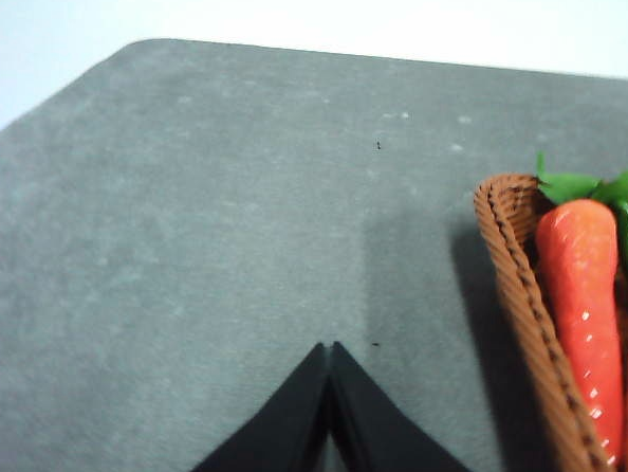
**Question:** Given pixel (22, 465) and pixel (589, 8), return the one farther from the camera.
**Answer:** pixel (589, 8)

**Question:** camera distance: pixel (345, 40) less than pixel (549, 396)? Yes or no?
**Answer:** no

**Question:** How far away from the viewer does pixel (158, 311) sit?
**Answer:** 285 mm

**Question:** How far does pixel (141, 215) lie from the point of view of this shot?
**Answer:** 361 mm

